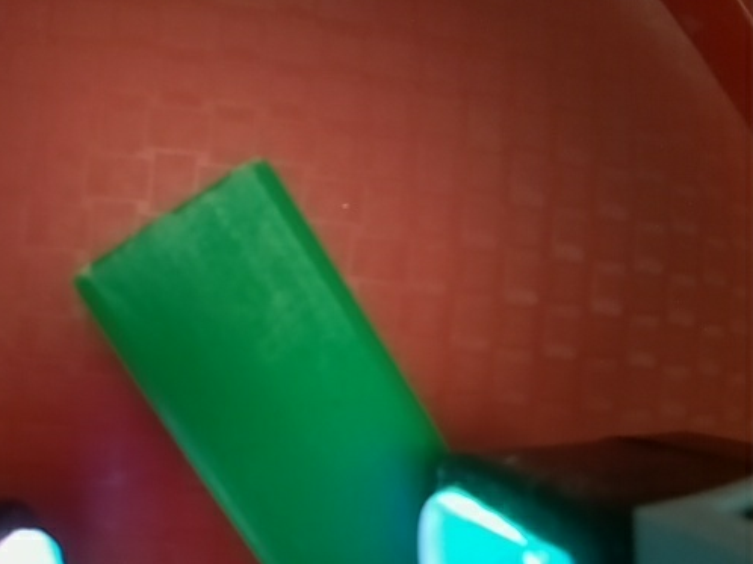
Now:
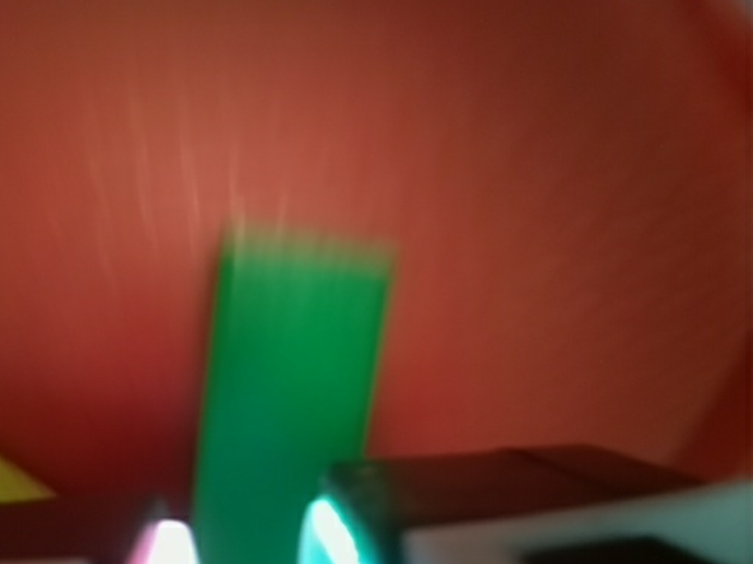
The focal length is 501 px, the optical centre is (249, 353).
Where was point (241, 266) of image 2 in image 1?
moved
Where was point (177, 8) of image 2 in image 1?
out of view
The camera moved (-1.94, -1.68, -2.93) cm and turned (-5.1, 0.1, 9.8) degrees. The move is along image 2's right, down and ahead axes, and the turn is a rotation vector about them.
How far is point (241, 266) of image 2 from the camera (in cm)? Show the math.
In image 1: it moved, so can't triangulate
Estimated depth ≈ 9.2 cm
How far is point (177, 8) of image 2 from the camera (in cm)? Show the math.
In image 1: out of view, so can't triangulate
Estimated depth ≈ 8.9 cm
